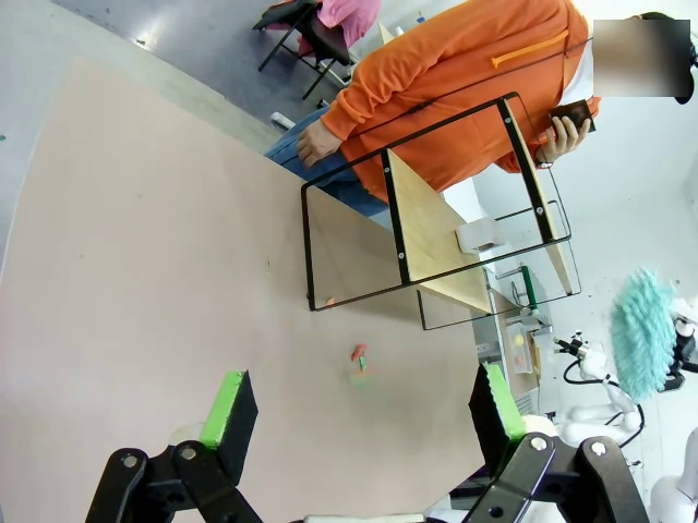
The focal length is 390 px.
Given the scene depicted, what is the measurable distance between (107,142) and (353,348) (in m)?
0.47

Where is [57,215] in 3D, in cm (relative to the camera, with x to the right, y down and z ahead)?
(-27.4, -6.1, 28.4)

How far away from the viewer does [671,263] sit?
9.972ft

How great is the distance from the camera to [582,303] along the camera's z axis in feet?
11.74

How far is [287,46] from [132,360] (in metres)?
2.74

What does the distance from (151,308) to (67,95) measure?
0.25 metres

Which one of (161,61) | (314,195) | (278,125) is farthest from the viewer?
(278,125)

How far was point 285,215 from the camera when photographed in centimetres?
58.3

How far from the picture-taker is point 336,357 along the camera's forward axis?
1.920ft

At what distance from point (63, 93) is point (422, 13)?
9.228 ft

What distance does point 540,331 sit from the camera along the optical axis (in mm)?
3156

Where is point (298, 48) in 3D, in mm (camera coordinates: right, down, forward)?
(-422, -1680, 2479)

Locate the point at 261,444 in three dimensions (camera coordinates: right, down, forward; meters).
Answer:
(-0.109, 0.185, 0.415)

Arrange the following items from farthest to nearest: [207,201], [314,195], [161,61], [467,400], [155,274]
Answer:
[161,61] > [467,400] > [314,195] > [207,201] > [155,274]

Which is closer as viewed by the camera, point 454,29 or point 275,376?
point 275,376

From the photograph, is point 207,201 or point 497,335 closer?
point 207,201

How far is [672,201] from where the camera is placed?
3077mm

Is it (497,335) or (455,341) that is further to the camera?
(497,335)

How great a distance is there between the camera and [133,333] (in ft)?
1.07

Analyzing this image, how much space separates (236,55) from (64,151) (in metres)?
2.04

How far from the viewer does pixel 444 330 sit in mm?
1016

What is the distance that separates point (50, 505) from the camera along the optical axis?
0.20m

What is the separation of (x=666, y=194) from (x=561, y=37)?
152.49 inches
